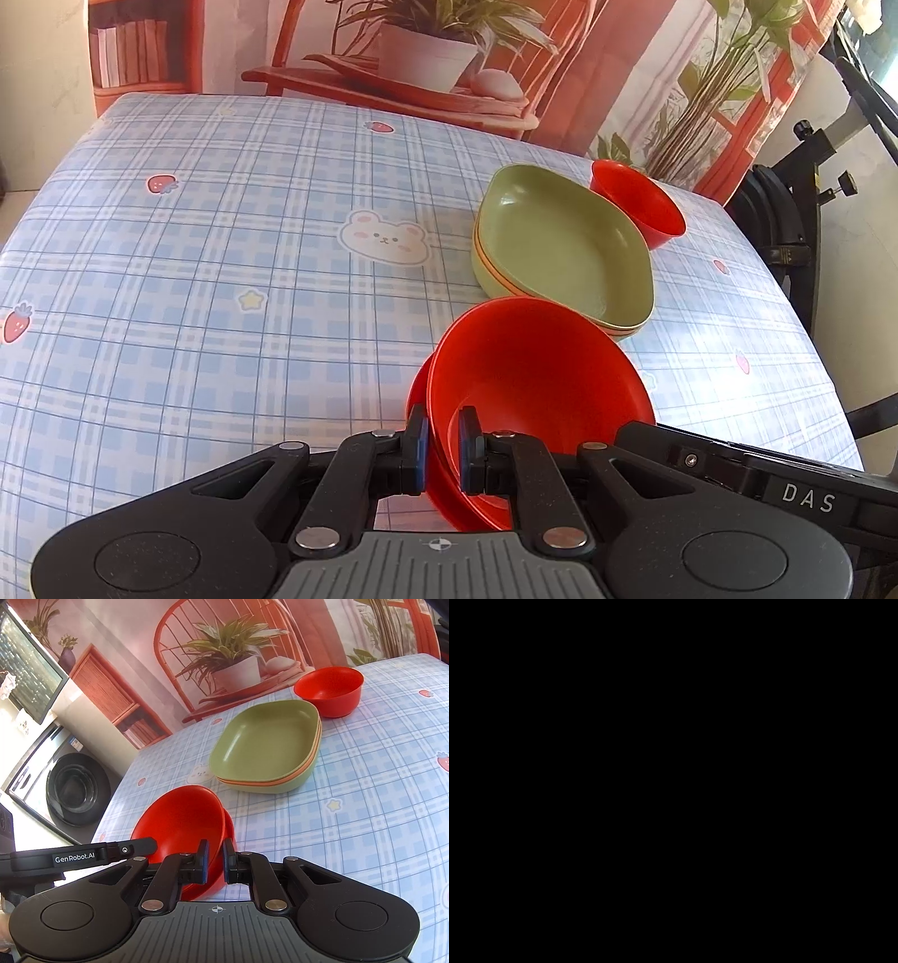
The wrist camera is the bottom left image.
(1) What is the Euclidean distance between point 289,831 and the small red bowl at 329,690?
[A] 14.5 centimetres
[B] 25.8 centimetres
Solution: [B] 25.8 centimetres
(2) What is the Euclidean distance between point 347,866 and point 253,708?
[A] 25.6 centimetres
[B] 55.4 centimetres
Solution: [A] 25.6 centimetres
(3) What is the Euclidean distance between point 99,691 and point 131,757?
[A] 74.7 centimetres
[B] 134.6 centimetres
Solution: [A] 74.7 centimetres
